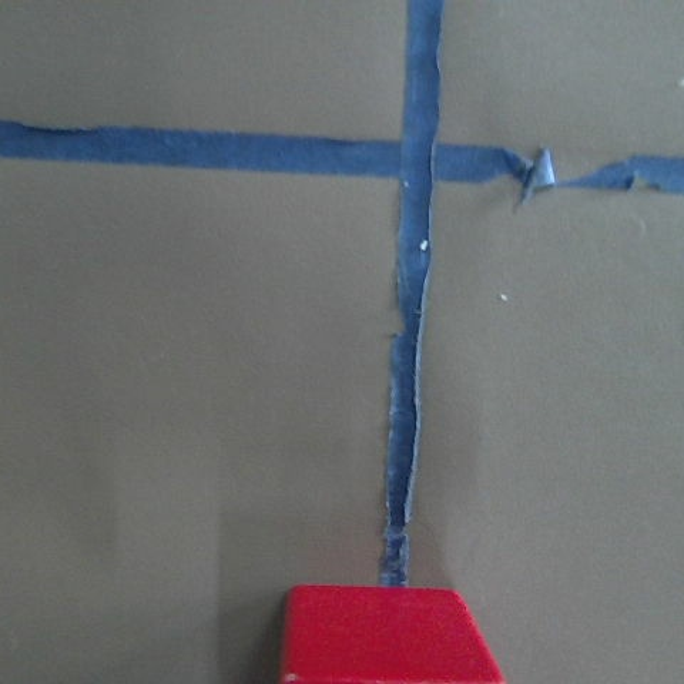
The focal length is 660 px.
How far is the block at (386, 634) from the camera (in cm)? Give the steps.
Actual size ≈ 4.9 cm
Edges: (284, 634), (480, 634)
Size in the image = 480 − 284 = 196 px
Distance = focal length × actual size / size in the image = 660 × 4.9 / 196 = 16.5 cm
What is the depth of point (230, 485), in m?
0.190
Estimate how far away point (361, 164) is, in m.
0.185
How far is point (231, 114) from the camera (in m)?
0.184
